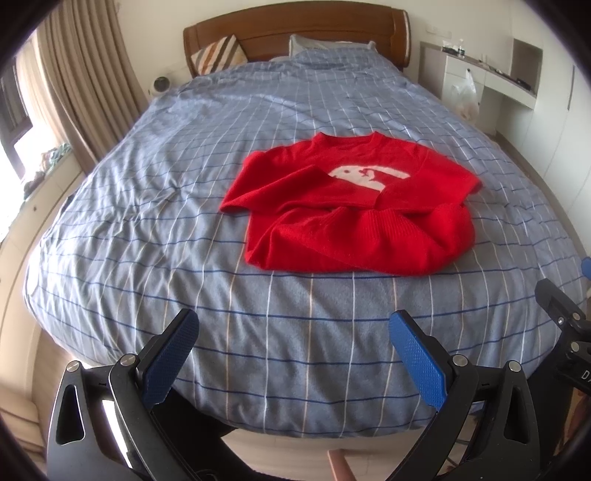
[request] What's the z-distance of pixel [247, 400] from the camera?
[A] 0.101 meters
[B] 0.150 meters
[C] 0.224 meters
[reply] C
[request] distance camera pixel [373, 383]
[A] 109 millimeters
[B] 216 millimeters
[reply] B
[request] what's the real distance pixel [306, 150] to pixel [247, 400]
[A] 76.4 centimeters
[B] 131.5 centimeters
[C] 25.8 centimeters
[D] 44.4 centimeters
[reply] D
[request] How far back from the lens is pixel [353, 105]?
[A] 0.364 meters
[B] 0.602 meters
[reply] B
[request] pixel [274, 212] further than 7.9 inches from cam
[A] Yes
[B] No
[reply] A
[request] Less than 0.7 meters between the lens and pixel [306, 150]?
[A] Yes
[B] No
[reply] A
